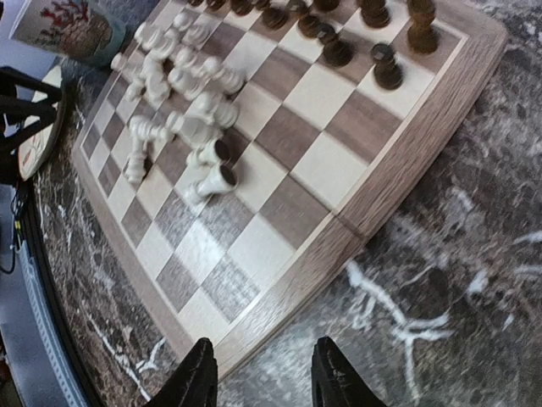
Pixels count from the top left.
vertical offset, wrist-cam image, gripper line to the toppled white pawn at (212,103)
Answer in centimeters. A rough figure will do. Spell it out. Answer: seven centimetres up
vertical offset, wrist-cam image, gripper line to the board at (330,147)
Answer in centimeters. A rough figure will do. Spell it out. Answer: five centimetres up
Along the approach direction, how far must the gripper still advance to reach the toppled white pawn at (212,103)? Answer in centimeters. A rough figure will do. Spell it out. Answer: ten centimetres
Estimate the camera's range to the board at (330,147). Answer in centimeters. A rough figure will do. Spell it out. Answer: fourteen centimetres
Is the toppled white pawn at (212,103) to your left, gripper-wise? Answer yes or no. Answer: yes
